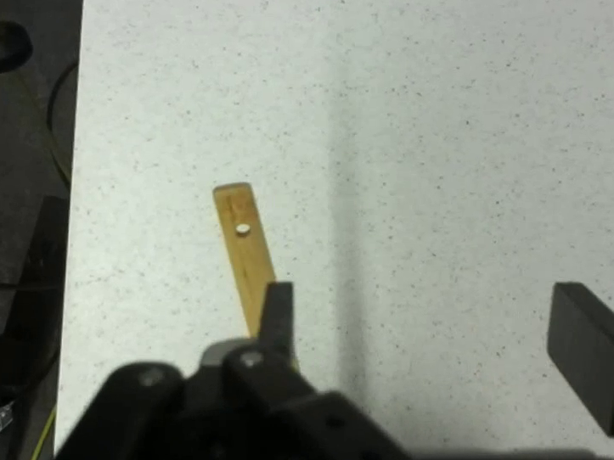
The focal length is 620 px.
[request] Determine the additional camera distance of the spot at pixel (442, 38) over the spot at pixel (484, 459).
[reply] 32.5 cm
[request] what depth is the spot at pixel (19, 175) at
[reply] 121.0 cm
[request] please estimate depth for the spot at pixel (187, 415)
[reply] 11.2 cm
[request] Compare the spot at pixel (284, 412) with the spot at pixel (115, 338): which one is closer to the camera?
[reply] The spot at pixel (284, 412)
[request] please estimate depth for the spot at pixel (36, 444)
[reply] 104.1 cm
[request] What is the true 3D distance from the spot at pixel (36, 444) to the spot at pixel (187, 415)?
[reply] 107.4 cm
